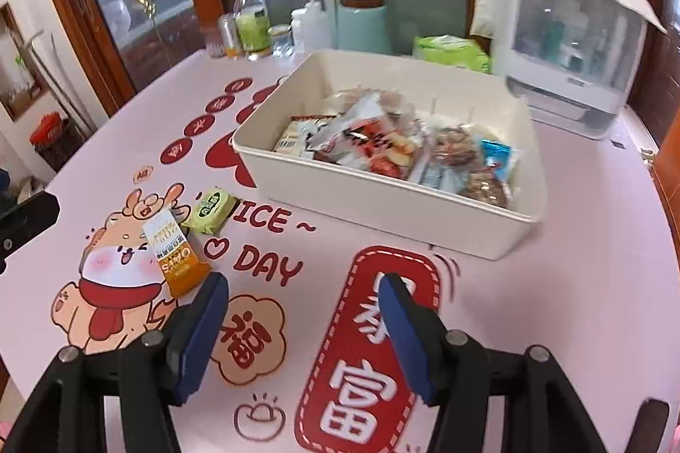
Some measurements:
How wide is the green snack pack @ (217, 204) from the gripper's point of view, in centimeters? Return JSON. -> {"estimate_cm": 5.9}
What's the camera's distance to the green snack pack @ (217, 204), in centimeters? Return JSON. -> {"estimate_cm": 34.4}
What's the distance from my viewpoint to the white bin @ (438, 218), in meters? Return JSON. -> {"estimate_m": 0.248}
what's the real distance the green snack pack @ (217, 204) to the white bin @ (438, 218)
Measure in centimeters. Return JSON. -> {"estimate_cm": 23.9}
